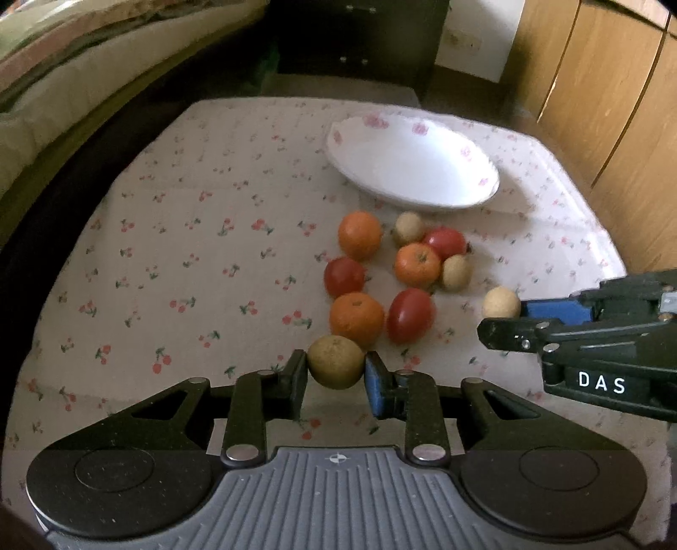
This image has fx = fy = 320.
Input: Give me the depth of the spot at 510,325. Roughly is fine.
Output: 15 cm
Input: What's the range from the camera to the round tan-brown fruit at 336,362? Roughly is fine.
Output: 14 cm
Input: What's the as-the-crow-flies distance from the spot at 193,174 to the round tan-brown fruit at 336,362? Roughly is fine.
Output: 25 cm
